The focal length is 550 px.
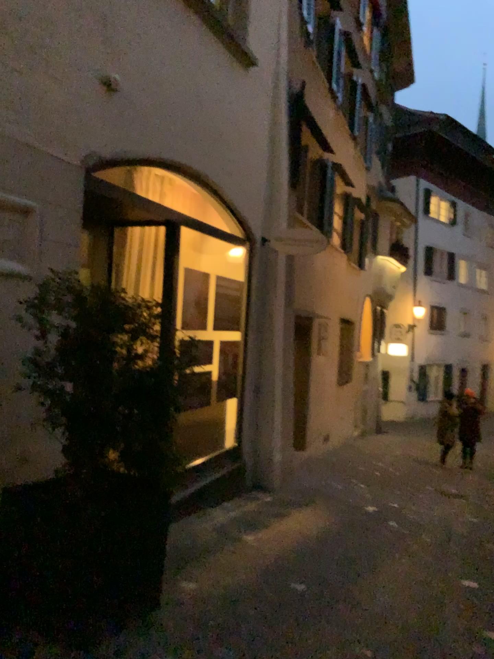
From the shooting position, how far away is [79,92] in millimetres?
3137

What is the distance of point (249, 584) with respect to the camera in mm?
3248

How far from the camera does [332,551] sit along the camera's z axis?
161 inches

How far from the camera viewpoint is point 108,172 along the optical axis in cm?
346

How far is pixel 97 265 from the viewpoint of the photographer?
4.42 m

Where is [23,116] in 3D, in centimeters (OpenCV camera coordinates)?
(-112, -104, 277)

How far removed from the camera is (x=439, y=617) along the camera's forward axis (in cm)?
318

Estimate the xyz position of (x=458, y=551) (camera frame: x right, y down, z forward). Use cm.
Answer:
(176, 190, 457)

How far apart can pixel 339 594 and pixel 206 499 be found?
188cm

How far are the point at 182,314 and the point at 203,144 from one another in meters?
1.42

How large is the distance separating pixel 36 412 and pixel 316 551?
2.31 metres

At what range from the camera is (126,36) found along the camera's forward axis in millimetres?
3518

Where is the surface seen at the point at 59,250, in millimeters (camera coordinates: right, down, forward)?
(-1039, -403, 3053)

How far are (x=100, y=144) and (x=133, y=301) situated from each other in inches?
45.8

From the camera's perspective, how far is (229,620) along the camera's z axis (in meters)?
2.78

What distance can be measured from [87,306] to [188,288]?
2281 millimetres

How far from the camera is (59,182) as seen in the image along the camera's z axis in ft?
9.92
